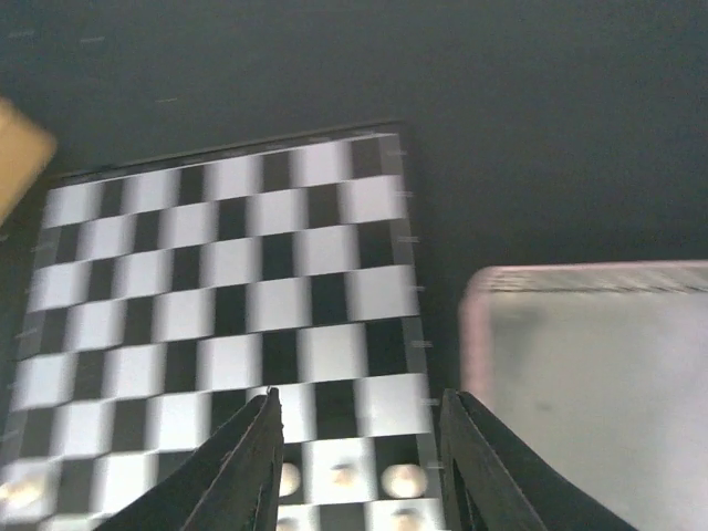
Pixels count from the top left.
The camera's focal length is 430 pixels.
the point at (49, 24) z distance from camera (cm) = 42
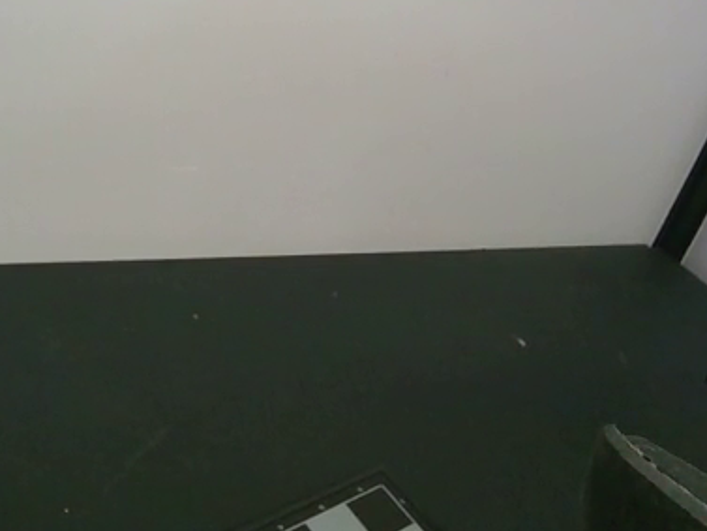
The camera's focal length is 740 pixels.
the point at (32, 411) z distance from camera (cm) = 49
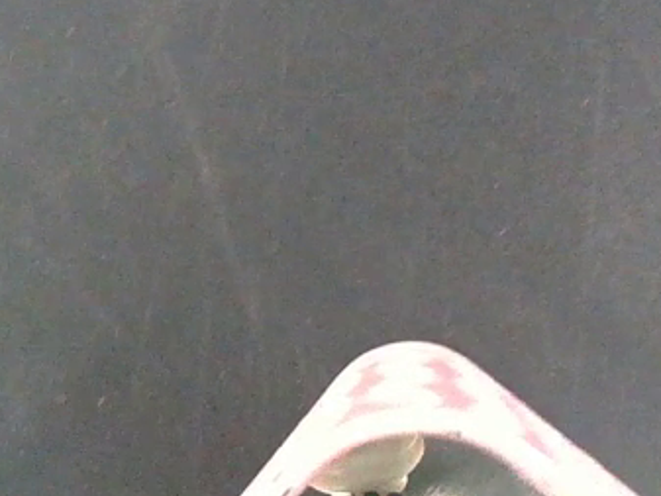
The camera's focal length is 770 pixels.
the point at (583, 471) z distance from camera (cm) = 10
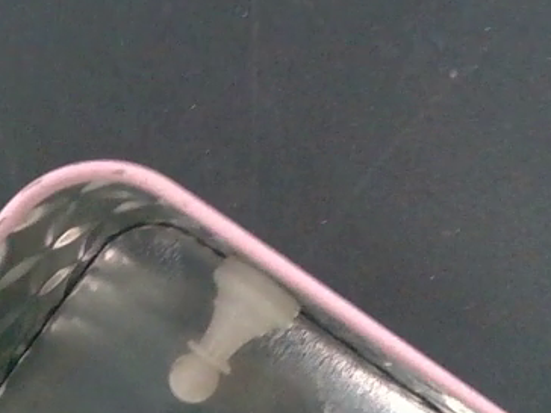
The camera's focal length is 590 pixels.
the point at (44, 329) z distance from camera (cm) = 11
